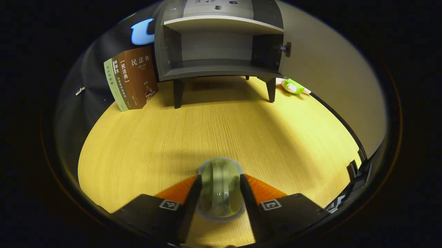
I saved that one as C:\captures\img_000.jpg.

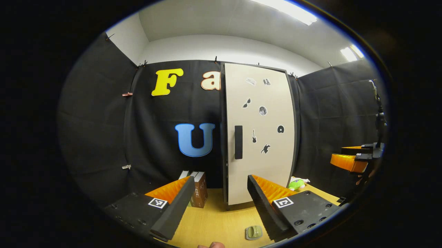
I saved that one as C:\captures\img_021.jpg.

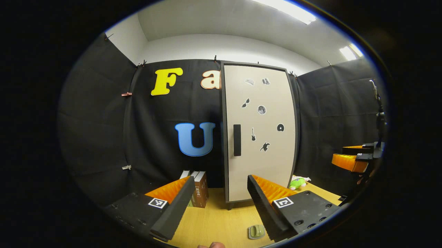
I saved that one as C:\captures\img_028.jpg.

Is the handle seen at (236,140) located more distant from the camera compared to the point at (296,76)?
No.
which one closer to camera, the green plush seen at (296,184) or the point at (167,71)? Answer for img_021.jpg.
green plush seen at (296,184)
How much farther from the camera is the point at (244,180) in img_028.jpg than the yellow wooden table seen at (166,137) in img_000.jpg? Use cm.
24.2
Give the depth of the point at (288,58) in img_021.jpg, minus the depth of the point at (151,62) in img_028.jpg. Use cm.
22.7
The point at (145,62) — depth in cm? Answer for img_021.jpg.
78.7
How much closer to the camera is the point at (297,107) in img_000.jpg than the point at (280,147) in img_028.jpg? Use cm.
14.6
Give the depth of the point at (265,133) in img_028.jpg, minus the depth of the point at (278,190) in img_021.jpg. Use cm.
40.2
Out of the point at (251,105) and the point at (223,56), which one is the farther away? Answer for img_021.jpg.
point at (223,56)
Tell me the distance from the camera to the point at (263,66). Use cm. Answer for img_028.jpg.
50.6
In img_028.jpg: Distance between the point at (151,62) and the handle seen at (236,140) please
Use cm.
124.5
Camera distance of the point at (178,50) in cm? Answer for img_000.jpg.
32.0
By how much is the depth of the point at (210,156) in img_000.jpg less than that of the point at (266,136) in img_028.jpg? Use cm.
28.1
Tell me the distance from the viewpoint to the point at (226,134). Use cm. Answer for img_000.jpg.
25.9
